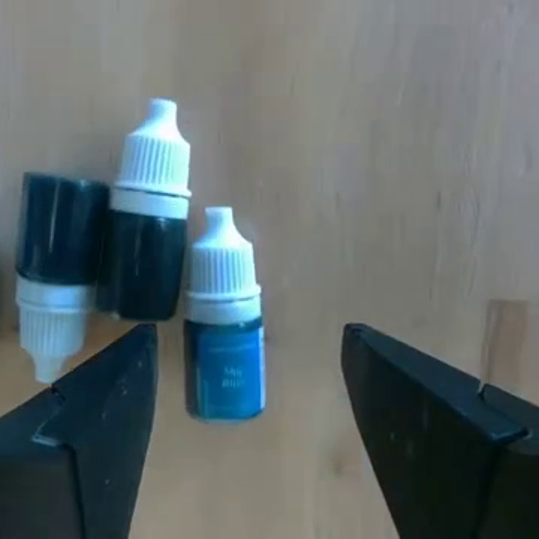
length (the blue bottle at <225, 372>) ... 2 in
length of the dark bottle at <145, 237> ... 2 in
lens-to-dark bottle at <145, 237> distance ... 4 in
